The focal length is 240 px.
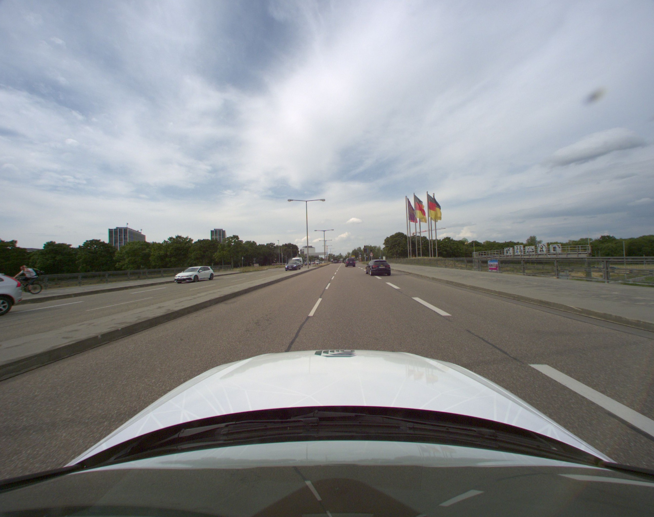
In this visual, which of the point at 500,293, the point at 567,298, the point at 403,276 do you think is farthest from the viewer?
the point at 403,276

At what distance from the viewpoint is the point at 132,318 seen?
5.46 metres

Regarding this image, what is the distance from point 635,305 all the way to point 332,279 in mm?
14389

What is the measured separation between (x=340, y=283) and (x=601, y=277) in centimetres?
1185

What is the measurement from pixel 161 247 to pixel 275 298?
86.5 metres

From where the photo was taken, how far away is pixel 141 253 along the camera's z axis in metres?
77.8

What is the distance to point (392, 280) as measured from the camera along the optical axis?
16.4 meters

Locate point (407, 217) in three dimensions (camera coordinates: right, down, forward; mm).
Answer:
(22677, -11635, 73226)

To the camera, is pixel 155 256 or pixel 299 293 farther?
pixel 155 256

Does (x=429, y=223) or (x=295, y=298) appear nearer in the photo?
(x=295, y=298)

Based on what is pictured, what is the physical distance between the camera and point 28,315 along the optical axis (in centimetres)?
881

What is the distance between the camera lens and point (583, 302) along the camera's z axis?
262 inches

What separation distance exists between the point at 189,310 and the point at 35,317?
564 centimetres

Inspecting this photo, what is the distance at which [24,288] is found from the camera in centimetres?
1000

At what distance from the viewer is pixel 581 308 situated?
20.6 ft

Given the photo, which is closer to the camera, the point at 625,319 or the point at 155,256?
the point at 625,319

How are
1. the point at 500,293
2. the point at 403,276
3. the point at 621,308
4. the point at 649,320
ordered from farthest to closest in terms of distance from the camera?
the point at 403,276, the point at 500,293, the point at 621,308, the point at 649,320

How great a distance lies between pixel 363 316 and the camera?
6.30m

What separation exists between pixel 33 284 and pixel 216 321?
10.6m

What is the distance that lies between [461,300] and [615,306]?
136 inches

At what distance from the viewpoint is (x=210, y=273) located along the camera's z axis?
24922 millimetres

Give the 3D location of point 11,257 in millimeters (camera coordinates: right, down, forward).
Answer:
(-94264, 88, 72041)

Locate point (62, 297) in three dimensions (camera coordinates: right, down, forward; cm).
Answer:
(-1581, 234, 1437)
